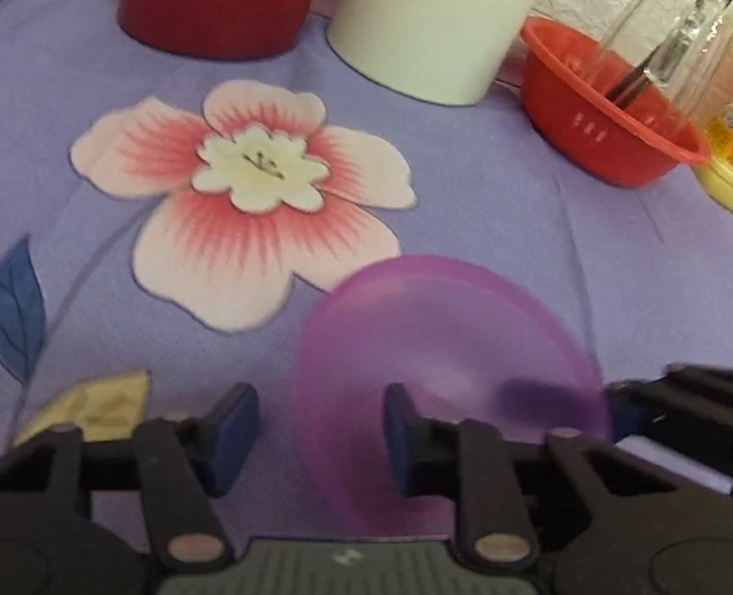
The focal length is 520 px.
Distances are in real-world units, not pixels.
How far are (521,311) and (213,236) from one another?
118 millimetres

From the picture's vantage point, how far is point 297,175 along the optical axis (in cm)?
23.6

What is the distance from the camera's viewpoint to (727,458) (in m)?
0.130

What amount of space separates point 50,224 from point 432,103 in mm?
251

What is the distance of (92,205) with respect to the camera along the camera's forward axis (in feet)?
0.605

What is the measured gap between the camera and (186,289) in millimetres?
179

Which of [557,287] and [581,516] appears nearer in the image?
[581,516]

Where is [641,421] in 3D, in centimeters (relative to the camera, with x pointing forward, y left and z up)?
(16.2, -9.6, -4.5)

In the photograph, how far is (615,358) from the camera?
242 mm

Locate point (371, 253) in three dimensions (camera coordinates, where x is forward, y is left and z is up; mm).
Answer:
(224, -2, 19)

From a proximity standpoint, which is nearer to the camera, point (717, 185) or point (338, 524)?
point (338, 524)

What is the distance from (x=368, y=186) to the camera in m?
0.249

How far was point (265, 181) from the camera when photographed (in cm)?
22.7

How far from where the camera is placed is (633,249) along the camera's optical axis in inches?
12.34

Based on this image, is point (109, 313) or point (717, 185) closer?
point (109, 313)

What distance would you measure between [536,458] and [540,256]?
7.53 inches

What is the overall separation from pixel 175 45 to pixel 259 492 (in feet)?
0.855

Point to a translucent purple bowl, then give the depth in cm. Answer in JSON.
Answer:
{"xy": [441, 365], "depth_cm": 16.6}

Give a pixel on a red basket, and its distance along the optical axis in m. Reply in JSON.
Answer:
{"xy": [610, 120], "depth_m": 0.311}

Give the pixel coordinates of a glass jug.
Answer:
[687, 15]
